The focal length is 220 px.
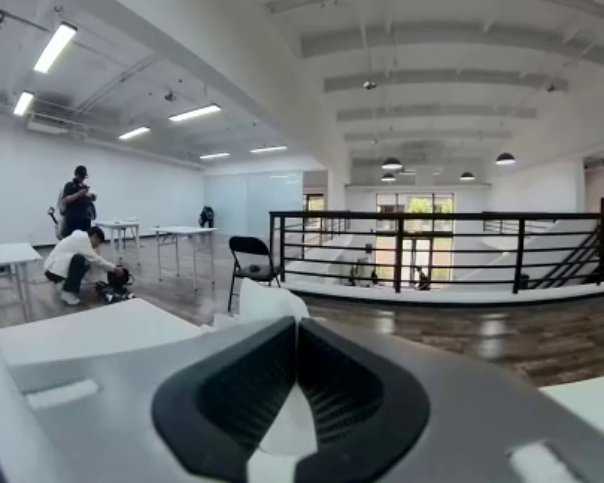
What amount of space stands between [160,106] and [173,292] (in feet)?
13.78

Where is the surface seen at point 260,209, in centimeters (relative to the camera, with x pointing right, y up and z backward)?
(-104.9, 79.4, -552.2)

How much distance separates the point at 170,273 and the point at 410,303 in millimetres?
3314

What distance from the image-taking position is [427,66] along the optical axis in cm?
298.2

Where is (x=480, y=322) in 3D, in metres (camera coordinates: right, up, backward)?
(1.652, -0.811, -1.759)

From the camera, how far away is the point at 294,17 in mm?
2042

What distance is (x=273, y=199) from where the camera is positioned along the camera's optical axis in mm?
5471

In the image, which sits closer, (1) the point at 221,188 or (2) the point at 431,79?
(2) the point at 431,79

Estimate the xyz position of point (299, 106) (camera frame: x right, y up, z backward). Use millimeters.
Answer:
(-44, 1985, -2939)

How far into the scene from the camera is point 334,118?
496.9 cm

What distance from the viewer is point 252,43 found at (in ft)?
5.48

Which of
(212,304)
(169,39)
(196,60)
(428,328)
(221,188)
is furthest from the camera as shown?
(221,188)

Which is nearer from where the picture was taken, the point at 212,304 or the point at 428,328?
the point at 428,328

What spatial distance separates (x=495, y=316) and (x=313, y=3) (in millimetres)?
3717

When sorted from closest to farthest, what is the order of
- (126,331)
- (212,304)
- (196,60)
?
1. (126,331)
2. (196,60)
3. (212,304)

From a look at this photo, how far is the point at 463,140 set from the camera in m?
4.65

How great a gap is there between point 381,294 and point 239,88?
2.55 meters

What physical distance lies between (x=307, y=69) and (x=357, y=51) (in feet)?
2.94

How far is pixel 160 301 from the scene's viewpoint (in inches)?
88.66

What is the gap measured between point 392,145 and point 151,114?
6123 millimetres

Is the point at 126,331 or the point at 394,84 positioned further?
the point at 394,84

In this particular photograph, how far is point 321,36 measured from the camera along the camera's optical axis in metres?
2.46

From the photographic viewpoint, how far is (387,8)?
1.78 metres
